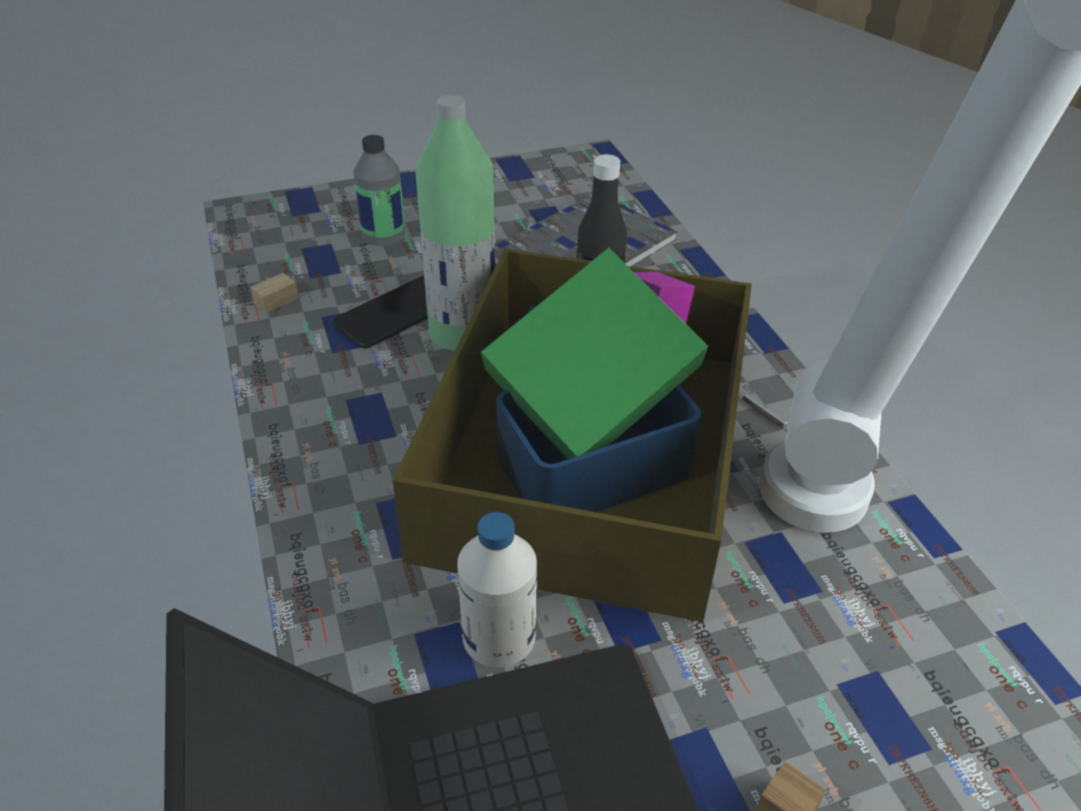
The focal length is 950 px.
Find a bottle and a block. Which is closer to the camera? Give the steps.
Bottle: at (497, 593), depth ≈ 78.6 cm
Block: at (275, 292), depth ≈ 124.5 cm
Compare the depths: 78.6 < 124.5
Closer to the camera: bottle
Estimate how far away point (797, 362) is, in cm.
118.9
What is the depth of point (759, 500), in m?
1.015
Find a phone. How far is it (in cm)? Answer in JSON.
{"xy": [385, 314], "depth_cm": 123.9}
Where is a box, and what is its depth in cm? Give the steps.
Position in the image: (594, 357)
Endpoints: (526, 414), (660, 298)
Size in the image = √((660 − 526)² + (414 − 298)²) = 177 px
True size ≈ 18.5 cm
Distance from the camera = focal length × true size ÷ size in the image = 950 × 18.5 ÷ 177 = 99.3 cm
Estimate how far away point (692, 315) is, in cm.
114.9
